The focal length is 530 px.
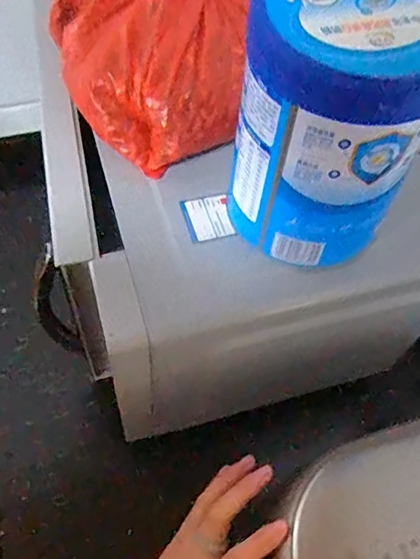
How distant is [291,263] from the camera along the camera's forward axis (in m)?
0.406

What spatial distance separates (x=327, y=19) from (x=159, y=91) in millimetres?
157

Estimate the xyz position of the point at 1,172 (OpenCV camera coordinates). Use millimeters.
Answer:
(-306, -157, 774)

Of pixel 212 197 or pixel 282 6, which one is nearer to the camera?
pixel 282 6

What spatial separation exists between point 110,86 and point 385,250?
0.842ft

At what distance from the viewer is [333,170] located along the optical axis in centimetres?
32.1

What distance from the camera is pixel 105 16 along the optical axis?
1.465 ft

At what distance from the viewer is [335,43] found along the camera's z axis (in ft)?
0.949

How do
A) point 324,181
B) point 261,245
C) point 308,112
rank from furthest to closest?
1. point 261,245
2. point 324,181
3. point 308,112

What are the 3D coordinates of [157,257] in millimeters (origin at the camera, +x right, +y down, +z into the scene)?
(-42, -18, 420)

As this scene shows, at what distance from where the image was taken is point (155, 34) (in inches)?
16.69

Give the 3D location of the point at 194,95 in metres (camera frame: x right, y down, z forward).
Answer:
(-0.012, -0.147, 0.421)

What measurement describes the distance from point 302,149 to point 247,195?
7.7 centimetres

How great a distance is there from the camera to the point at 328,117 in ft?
0.962

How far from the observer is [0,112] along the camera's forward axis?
2.416 ft

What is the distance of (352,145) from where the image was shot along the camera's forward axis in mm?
304

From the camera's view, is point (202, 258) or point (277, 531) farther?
point (202, 258)

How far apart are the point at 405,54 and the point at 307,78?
2.18 inches

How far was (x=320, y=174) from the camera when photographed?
32.7 cm

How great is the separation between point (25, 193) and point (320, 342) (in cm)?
48.4

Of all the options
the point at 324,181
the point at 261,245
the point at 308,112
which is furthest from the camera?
the point at 261,245

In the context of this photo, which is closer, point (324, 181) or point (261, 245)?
point (324, 181)

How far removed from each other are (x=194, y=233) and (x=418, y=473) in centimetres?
24.5
